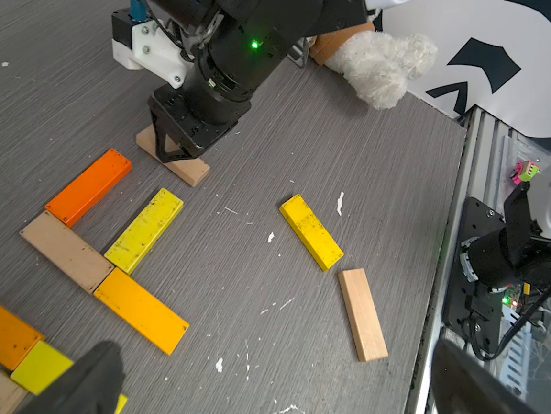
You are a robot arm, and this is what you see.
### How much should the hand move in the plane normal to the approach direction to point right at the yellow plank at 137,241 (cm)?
Left by 13.6 centimeters, down by 11.6 centimeters.

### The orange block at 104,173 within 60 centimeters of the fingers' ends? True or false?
True.

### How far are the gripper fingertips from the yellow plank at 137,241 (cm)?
About 27.5 centimeters.

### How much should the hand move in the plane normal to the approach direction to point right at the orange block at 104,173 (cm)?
Left by 18.3 centimeters, down by 6.8 centimeters.

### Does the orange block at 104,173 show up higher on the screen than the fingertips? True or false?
True.

